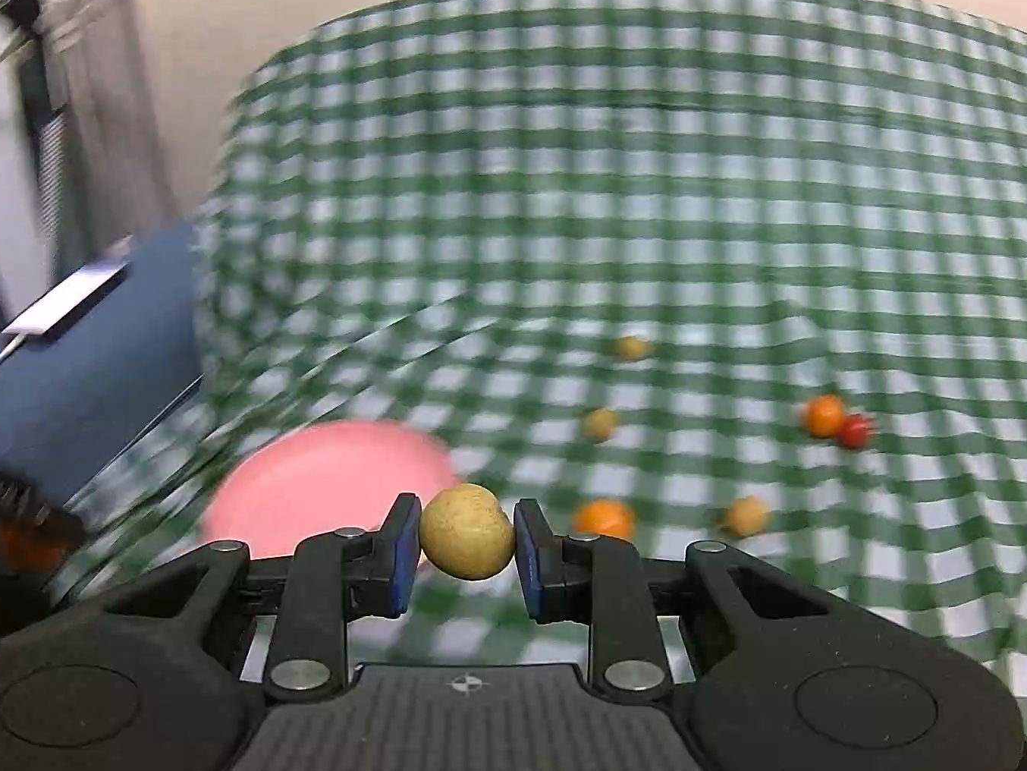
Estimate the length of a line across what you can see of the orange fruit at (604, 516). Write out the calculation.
Actual span ≈ 3.9 cm
Edge pixels: (577, 511), (634, 522)
Span in the image = √((634 - 577)² + (522 - 511)²) = 58 px
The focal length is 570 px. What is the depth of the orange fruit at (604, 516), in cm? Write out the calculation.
Distance from the camera = focal length × actual span / span in the image = 570 × 3.9 / 58 = 38.3 cm
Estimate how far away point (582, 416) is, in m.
0.509
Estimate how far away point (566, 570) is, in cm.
9.8
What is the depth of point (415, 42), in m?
0.693
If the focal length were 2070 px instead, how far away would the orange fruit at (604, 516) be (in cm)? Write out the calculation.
Distance from the camera = focal length × actual span / span in the image = 2070 × 3.9 / 58 = 139.2 cm
